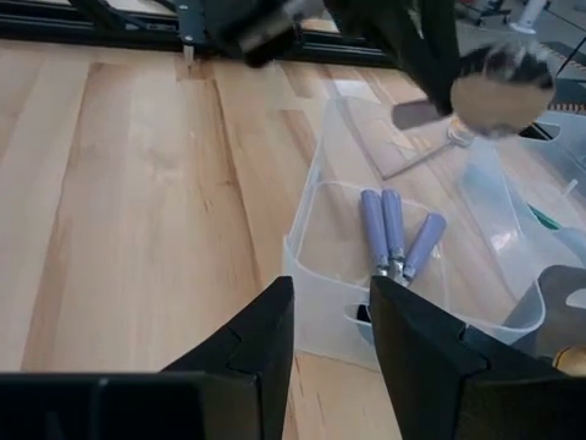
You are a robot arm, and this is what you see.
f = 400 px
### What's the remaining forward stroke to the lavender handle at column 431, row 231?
Estimated 0.218 meters.

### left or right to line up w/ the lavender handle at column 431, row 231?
Right.

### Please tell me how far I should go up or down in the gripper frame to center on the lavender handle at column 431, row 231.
Move 0.071 meters down.

